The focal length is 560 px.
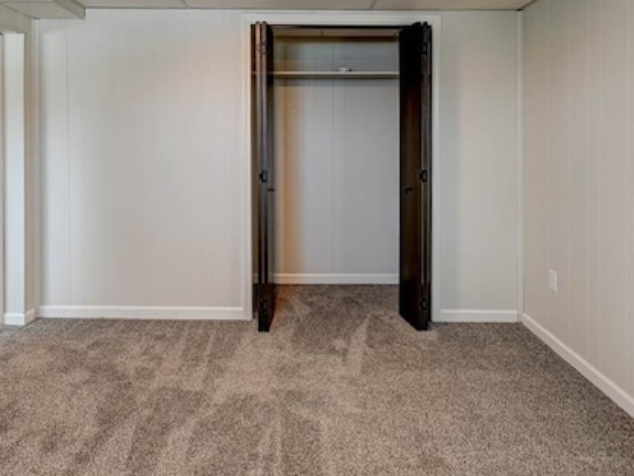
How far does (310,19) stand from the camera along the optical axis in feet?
12.6

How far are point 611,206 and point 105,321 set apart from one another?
3155mm

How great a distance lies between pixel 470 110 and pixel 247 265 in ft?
6.24

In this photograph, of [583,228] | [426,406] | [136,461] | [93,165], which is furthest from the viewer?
[93,165]

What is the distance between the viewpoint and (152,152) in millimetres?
3851

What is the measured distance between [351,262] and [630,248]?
109 inches

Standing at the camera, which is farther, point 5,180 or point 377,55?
point 377,55

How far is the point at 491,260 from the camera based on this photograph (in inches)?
162

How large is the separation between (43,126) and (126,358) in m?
1.82

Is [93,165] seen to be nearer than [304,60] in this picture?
Yes

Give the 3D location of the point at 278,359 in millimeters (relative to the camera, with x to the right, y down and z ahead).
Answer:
(-227, 696, 3236)

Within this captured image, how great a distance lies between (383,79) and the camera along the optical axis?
508 centimetres

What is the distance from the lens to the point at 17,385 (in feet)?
8.86

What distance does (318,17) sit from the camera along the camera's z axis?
12.6 ft

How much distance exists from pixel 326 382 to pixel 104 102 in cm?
244

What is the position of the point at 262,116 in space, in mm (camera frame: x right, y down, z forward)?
(-359, -786, 3567)

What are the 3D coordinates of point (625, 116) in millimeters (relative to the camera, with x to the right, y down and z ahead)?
(1407, -565, 2737)

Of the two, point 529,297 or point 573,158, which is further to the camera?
point 529,297

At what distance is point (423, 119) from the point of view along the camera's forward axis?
3.72m

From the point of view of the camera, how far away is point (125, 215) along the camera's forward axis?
388 centimetres

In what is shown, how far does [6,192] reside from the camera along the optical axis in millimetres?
3615

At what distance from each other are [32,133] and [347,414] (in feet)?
9.38

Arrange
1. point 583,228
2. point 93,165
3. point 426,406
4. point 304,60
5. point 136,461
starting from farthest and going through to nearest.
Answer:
point 304,60 > point 93,165 > point 583,228 > point 426,406 > point 136,461
